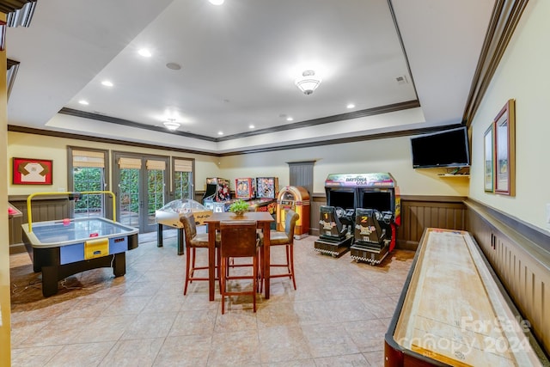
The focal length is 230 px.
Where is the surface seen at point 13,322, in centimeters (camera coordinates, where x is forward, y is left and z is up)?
(241, 276, -147)

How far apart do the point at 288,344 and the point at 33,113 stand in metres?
5.22

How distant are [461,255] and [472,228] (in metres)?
1.75

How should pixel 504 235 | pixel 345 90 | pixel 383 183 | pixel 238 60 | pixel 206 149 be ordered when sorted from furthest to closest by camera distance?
pixel 206 149 → pixel 383 183 → pixel 345 90 → pixel 238 60 → pixel 504 235

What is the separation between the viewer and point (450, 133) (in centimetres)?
396

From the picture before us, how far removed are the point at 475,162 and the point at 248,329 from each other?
12.5 ft

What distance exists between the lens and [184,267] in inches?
156

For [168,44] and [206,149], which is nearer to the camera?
[168,44]

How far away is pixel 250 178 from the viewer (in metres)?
7.22

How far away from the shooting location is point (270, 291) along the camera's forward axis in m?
3.09

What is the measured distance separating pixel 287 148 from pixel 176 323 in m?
5.36

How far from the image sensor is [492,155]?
6.79 feet

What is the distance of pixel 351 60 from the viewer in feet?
9.29

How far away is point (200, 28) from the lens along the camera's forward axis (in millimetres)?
2246

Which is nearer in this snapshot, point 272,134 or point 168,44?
point 168,44

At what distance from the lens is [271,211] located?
657 centimetres

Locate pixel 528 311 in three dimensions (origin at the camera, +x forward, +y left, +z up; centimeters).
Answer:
(117, -130, -66)

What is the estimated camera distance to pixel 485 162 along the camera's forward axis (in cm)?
254

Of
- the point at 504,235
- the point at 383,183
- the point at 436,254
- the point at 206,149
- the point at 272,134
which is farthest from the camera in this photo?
the point at 206,149

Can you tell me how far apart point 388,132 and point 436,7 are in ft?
12.8

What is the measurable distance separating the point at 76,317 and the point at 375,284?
374cm

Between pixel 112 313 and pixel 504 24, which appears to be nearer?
pixel 504 24

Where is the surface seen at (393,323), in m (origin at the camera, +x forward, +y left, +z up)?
(1.08, -0.56, -0.66)
